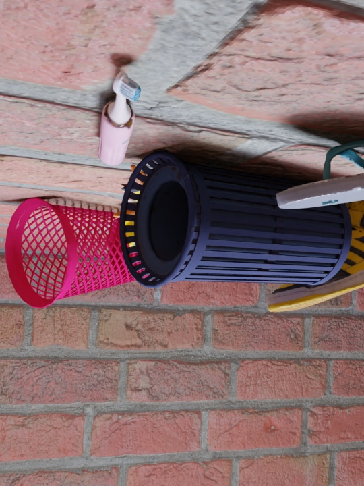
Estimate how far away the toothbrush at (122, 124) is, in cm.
48.9
